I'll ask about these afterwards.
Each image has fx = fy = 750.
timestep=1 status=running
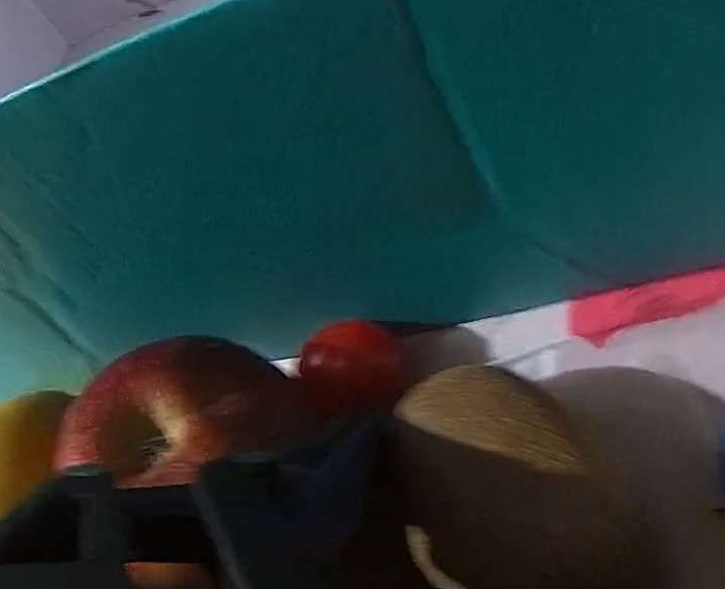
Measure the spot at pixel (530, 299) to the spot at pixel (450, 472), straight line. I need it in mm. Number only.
71
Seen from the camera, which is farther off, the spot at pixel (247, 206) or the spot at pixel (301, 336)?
spot at pixel (301, 336)
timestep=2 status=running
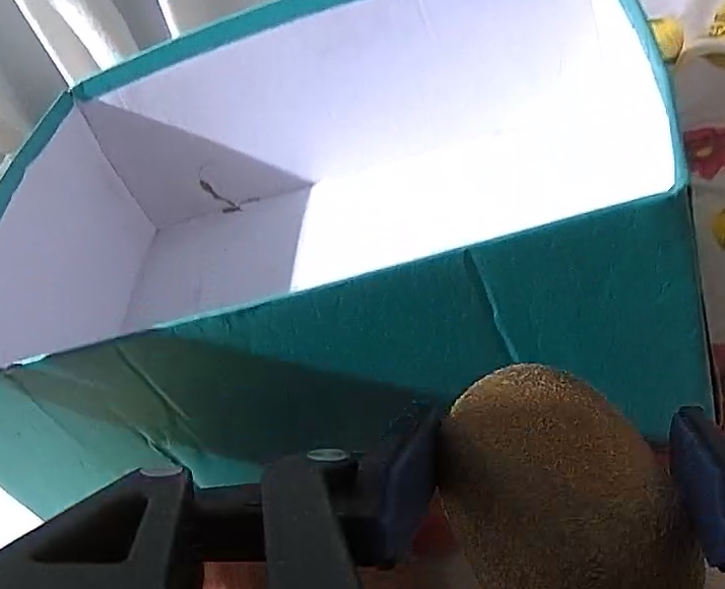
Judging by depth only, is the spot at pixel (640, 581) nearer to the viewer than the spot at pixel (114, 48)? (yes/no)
Yes.
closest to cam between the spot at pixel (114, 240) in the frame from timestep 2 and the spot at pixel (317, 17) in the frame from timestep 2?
spot at pixel (317, 17) in the frame from timestep 2
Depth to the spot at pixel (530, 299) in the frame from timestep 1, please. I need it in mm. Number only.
180
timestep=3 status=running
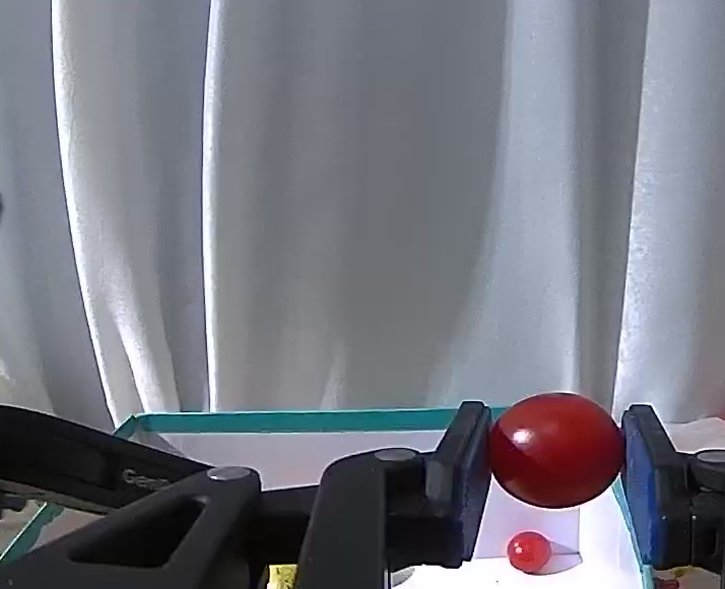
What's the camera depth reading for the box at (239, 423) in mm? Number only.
458
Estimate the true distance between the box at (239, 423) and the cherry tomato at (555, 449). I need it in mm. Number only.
354
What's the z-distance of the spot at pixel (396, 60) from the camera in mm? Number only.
550
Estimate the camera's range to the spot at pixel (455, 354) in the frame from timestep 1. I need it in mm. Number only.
186
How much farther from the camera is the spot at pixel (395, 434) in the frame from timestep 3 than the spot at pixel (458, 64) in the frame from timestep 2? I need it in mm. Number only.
90
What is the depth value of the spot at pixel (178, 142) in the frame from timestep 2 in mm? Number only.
405
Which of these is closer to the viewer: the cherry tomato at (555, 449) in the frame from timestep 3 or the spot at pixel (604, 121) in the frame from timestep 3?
cherry tomato at (555, 449) in the frame from timestep 3
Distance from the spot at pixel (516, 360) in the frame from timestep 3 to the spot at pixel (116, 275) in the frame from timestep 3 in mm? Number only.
334
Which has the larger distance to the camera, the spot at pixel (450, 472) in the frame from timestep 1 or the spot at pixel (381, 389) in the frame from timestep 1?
spot at pixel (381, 389) in the frame from timestep 1
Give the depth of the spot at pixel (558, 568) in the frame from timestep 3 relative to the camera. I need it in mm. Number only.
437
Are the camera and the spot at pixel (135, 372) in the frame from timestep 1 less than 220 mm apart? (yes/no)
Yes.
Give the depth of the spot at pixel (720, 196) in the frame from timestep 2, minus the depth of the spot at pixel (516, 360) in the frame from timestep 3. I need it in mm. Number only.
-321
